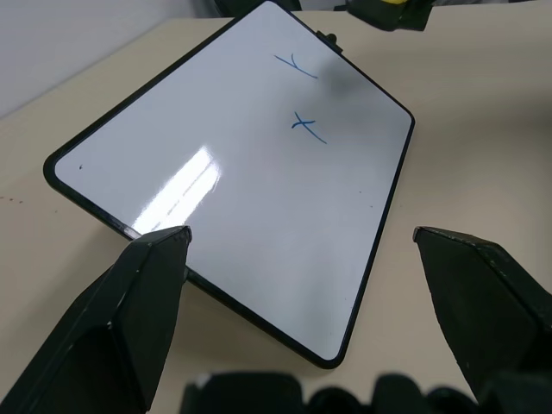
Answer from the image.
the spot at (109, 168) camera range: 18.8 centimetres.
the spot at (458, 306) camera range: 8.0 centimetres.
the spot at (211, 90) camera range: 24.8 centimetres.
